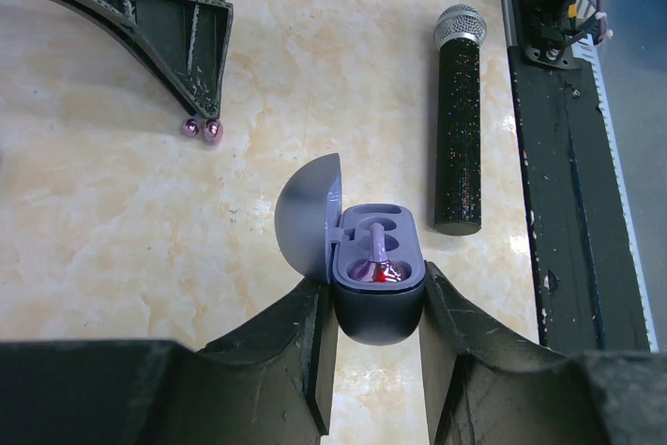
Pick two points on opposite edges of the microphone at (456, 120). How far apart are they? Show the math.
True size ≈ 3.7 cm
Edge pixels: (438, 120), (479, 120)
Size in the image = 479 − 438 = 41 px
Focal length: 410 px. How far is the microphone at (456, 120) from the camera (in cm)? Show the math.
Distance from the camera = focal length × true size ÷ size in the image = 410 × 3.7 ÷ 41 = 37.0 cm
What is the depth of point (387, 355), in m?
0.307
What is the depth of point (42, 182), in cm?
27.0
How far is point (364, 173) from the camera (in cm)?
35.0
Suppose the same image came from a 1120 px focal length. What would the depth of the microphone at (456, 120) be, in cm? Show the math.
Distance from the camera = focal length × true size ÷ size in the image = 1120 × 3.7 ÷ 41 = 101.1 cm
